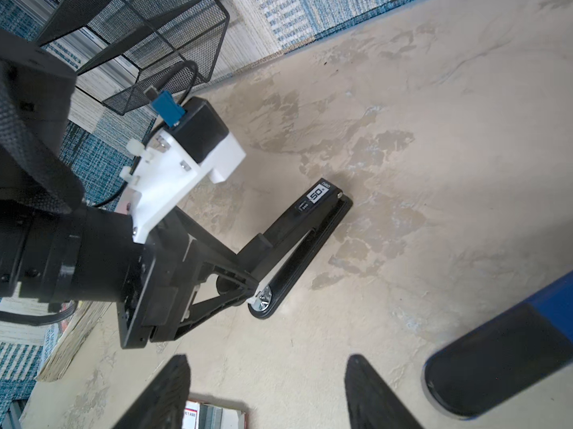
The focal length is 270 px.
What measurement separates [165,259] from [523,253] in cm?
23.6

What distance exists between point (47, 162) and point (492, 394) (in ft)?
0.736

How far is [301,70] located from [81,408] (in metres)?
0.598

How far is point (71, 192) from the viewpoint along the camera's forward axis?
127mm

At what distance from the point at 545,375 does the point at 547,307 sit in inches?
1.18

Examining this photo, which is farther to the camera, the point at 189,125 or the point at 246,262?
the point at 246,262

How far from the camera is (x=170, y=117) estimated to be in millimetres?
158

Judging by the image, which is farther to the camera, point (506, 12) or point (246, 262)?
point (506, 12)

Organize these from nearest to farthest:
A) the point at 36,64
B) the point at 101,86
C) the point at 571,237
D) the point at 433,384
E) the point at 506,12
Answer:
1. the point at 36,64
2. the point at 433,384
3. the point at 571,237
4. the point at 506,12
5. the point at 101,86

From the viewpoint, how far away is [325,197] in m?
0.259

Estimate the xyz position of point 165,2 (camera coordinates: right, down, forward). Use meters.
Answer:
(-0.216, -0.352, 0.469)

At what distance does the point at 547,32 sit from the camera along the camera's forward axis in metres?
0.248

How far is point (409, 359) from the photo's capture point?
0.672 feet

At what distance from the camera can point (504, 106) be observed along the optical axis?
0.796ft

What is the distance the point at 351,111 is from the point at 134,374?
434 millimetres

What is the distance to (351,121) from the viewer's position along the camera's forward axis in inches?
12.84

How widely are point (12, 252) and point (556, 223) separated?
0.325 metres

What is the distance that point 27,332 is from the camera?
0.547m

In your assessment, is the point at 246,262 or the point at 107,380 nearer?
the point at 246,262

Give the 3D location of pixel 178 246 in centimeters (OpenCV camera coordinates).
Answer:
(-6.7, 1.9, 16.1)

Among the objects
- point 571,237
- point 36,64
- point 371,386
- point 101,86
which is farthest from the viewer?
point 101,86

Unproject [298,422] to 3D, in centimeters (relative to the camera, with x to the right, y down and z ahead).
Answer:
(0.9, 16.5, 22.6)

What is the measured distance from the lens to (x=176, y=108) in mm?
160
